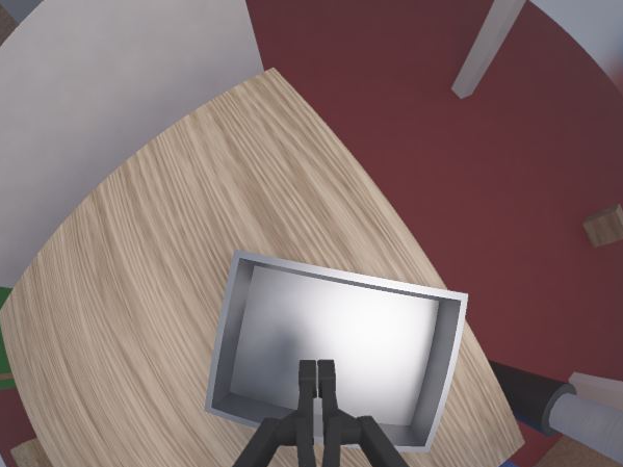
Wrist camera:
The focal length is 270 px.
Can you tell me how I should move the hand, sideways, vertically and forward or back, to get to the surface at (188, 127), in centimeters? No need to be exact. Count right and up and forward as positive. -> [-20, +19, +28]
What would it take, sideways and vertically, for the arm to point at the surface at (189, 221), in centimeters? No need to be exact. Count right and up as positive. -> [-17, +6]
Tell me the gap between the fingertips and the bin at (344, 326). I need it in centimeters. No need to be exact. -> 14
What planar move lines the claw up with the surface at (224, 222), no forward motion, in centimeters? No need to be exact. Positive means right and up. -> [-12, +5]
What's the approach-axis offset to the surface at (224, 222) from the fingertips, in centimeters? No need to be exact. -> 20
